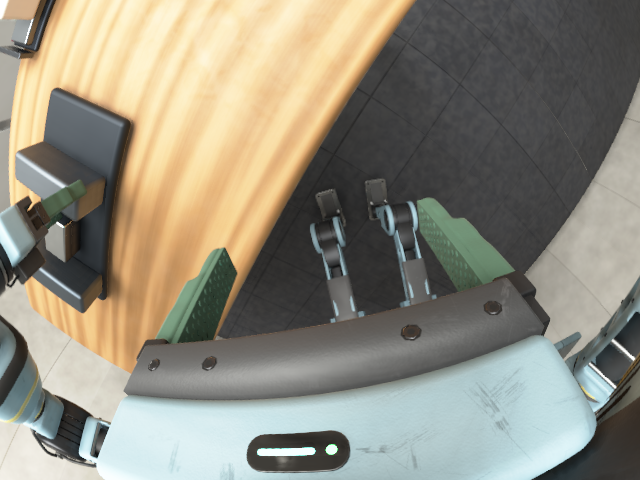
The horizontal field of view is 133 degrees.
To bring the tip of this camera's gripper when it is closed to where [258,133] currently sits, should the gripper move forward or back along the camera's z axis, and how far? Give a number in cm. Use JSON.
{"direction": "forward", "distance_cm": 15.5}

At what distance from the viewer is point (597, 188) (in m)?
1.104

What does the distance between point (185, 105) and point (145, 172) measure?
114 millimetres

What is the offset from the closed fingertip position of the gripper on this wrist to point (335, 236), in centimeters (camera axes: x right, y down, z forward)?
(4.4, -1.0, 64.7)

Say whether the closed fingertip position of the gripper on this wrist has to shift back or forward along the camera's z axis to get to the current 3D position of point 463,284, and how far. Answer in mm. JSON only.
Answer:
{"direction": "back", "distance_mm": 58}

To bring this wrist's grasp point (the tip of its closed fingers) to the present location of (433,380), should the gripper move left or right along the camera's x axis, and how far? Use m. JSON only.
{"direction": "right", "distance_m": 0.021}

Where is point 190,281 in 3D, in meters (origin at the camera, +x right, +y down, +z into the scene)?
(-0.066, 0.021, 0.128)

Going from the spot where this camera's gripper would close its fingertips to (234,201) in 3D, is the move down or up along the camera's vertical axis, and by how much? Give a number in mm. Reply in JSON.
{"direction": "up", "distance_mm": 50}

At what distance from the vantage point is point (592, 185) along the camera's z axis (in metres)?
1.147

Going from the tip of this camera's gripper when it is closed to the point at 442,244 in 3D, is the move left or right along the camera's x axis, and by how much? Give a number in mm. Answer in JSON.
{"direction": "right", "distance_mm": 54}

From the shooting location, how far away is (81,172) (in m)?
0.270

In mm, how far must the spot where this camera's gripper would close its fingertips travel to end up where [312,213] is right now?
1140

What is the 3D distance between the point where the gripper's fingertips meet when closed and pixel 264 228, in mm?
234

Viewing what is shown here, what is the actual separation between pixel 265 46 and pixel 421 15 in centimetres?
104.4

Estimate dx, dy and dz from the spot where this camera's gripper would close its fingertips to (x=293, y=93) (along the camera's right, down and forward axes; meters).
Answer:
(-0.031, -0.168, 0.132)

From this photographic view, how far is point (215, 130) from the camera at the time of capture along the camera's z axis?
0.995 feet

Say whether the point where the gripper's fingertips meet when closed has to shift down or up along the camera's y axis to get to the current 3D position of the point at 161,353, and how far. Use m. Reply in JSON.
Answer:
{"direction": "down", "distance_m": 0.035}

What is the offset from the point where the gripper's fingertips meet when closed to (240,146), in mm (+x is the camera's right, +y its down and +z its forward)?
(-98, -114, 162)

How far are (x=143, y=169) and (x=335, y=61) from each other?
29.0 cm

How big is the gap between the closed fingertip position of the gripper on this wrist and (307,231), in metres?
1.182
